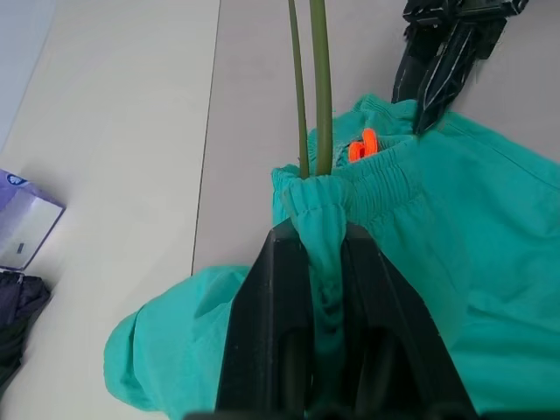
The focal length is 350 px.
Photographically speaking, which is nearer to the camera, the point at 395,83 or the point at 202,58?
the point at 395,83

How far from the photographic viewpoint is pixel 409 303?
65mm

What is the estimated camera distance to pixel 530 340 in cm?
19.5

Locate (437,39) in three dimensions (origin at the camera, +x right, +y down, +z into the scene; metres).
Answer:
(0.120, -0.132, 0.262)

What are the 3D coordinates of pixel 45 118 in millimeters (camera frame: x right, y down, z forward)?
(-365, -144, 527)

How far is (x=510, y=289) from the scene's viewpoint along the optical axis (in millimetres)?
207

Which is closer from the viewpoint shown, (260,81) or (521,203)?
(521,203)

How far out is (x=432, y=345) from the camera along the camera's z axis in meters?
0.061

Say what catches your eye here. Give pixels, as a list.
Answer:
- thin olive wire hanger (321, 87)

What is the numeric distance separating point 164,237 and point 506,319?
0.288 m

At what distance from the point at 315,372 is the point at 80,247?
39.8cm

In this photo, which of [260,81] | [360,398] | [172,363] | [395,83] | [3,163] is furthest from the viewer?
[3,163]

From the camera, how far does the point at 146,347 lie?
21.7 centimetres

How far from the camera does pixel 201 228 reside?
325 millimetres

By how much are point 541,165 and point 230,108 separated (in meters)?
0.284

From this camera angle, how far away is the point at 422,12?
256mm

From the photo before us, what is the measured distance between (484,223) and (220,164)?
9.35 inches

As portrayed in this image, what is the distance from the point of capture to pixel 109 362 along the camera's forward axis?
24.0cm
